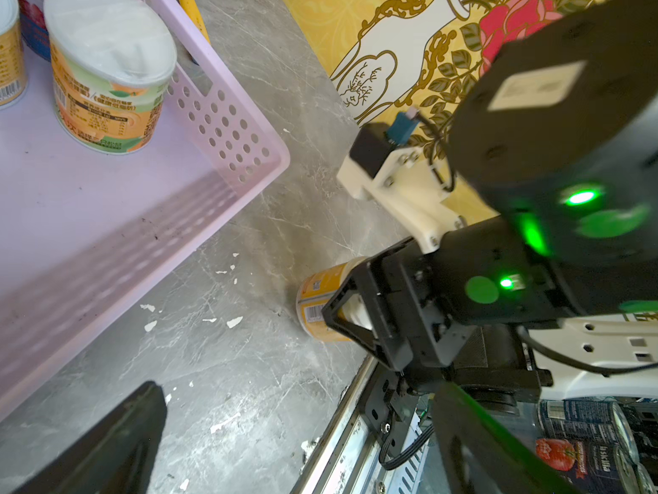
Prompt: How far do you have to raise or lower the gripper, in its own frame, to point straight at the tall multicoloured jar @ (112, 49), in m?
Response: Move the gripper 0.108 m up.

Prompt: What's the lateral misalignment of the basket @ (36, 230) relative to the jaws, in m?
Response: Maybe 0.181 m left.

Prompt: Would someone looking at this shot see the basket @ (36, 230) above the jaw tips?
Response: Yes.

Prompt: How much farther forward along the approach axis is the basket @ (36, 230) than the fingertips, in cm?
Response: Approx. 11.7 cm.

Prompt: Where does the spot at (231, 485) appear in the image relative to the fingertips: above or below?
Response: In the image, the spot at (231, 485) is below the fingertips.

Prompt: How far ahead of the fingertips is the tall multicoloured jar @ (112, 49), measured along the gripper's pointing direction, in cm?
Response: About 15.7 cm along the axis.

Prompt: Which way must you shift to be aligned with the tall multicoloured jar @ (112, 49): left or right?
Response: Left.

